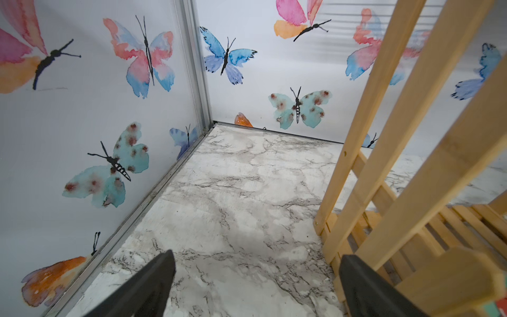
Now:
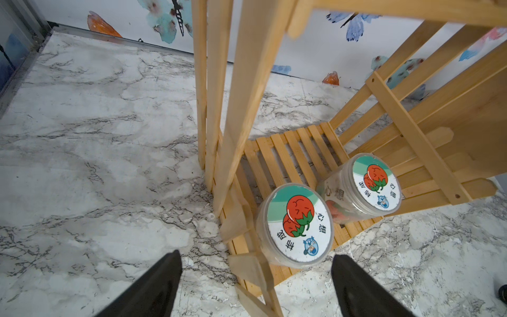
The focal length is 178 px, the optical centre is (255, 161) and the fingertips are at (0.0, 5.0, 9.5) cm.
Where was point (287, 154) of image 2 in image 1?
[433, 239]
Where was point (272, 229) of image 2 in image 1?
out of view
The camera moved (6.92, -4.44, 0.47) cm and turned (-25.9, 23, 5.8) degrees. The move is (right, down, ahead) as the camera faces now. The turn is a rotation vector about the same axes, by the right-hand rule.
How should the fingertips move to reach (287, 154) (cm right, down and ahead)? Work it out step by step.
In image 1: (433, 239)
Lens distortion: small
Corrected for the turn = (433, 239) rotated by (25.9, -23, -5.8) degrees = (323, 136)
Parallax in x = 323 - 287 = 36 px
Pixels from centre = 323 - 255 = 68 px
Depth = (focal length · move right - pixels from centre · move ahead) / parallax = (178 · 6.92 - 68 · 0.47) / 36 = (1231.76 - 31.96) / 36 = 1199.8 / 36 = 33.3 cm
Right of the camera = (x - centre x) · depth / focal length = (287 - 255) · 33.3 / 178 = 6.0 cm
Down from the camera = (y - centre y) · depth / focal length = (154 - 161) · 33.3 / 178 = -1.3 cm
Offset = (right, down, depth) - fingertips = (6.0, -1.3, 33.3) - (0.0, 5.0, 9.5) = (6.0, -6.3, 23.8) cm
Is that point where the fingertips would close? no
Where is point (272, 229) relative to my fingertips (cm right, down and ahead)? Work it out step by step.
In image 1: out of view, so can't triangulate
Estimated depth ≈ 16.6 cm
Right of the camera ≈ 1.5 cm
Down from the camera ≈ 5.9 cm
Offset = (right, down, depth) - fingertips = (1.5, 5.9, 16.6) - (0.0, 5.0, 9.5) = (1.5, 0.9, 7.1) cm
Is that point where the fingertips would close? no
